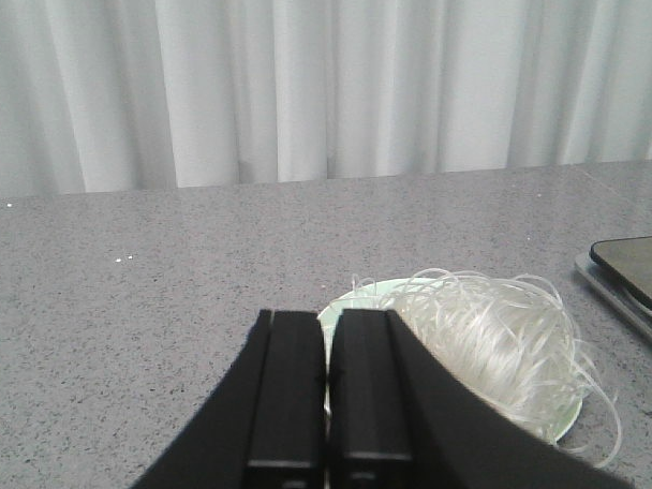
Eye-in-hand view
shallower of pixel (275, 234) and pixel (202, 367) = pixel (202, 367)
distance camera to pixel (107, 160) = 67.1 cm
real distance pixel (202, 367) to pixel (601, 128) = 65.8 cm
